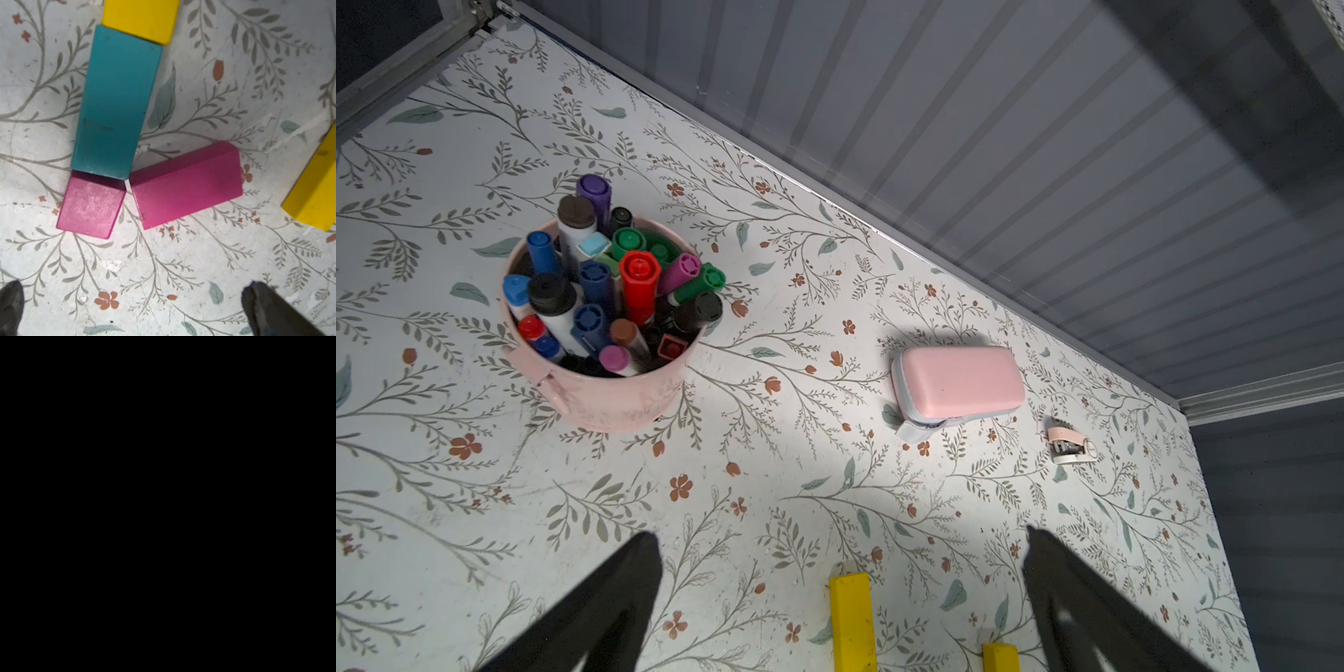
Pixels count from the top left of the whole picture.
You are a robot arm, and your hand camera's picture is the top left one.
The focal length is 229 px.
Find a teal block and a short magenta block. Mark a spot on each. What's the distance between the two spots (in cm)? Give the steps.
Teal block: pixel (116, 104), depth ≈ 10.1 cm
Short magenta block: pixel (91, 207), depth ≈ 11.7 cm
Gap across the image ≈ 4.7 cm
Depth gap = 11.7 − 10.1 = 1.6 cm
Straight-line distance = √(gap across the image² + depth gap²) = √(4.7² + 1.6²) = 5.0 cm
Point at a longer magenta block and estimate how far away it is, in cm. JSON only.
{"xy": [186, 184], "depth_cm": 12.3}
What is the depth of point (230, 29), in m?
0.112
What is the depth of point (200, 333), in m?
0.189
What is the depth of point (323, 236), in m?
0.174
